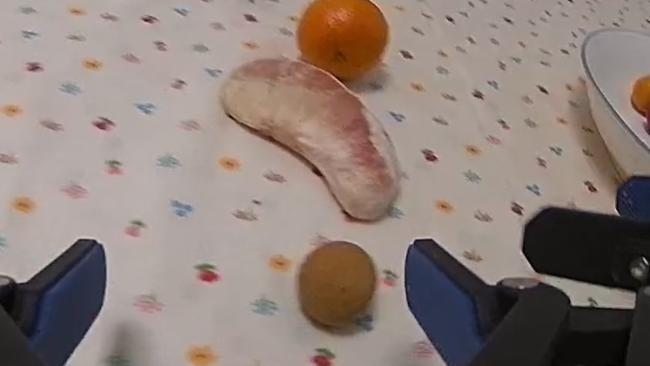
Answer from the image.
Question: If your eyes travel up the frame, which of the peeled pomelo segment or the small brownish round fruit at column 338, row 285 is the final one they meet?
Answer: The peeled pomelo segment.

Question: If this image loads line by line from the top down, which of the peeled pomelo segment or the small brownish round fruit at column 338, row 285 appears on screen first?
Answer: The peeled pomelo segment.

